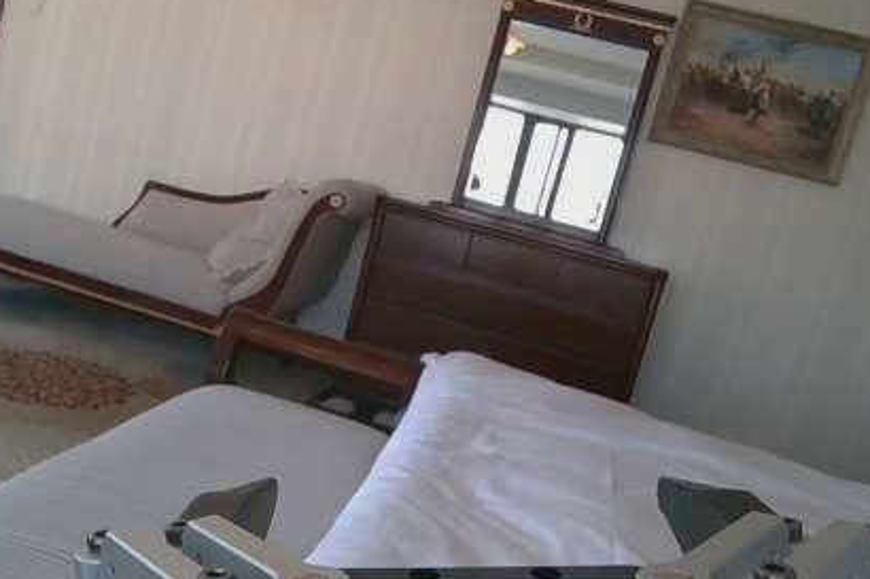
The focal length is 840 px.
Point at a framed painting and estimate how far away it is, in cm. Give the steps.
Location: (771, 92)
Endpoints: (666, 65), (859, 114)
Size in pixels = √((859 - 666)² + (114 - 65)²) = 199 px
Real size ≈ 81.6 cm
Distance = focal length × real size / size in pixels = 840 × 81.6 / 199 = 344.4 cm
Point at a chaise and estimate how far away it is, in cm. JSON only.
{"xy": [105, 238], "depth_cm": 351.4}
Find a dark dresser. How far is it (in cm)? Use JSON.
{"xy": [506, 295], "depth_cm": 327.2}
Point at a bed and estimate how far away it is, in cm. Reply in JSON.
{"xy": [590, 463], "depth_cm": 126.0}
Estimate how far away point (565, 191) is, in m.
3.638
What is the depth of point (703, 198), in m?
3.582
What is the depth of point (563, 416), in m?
1.507
